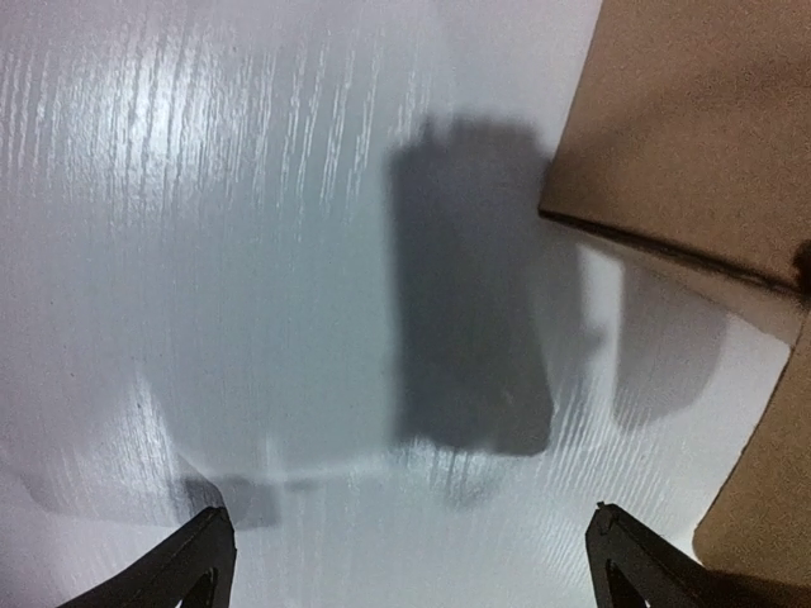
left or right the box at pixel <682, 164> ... right
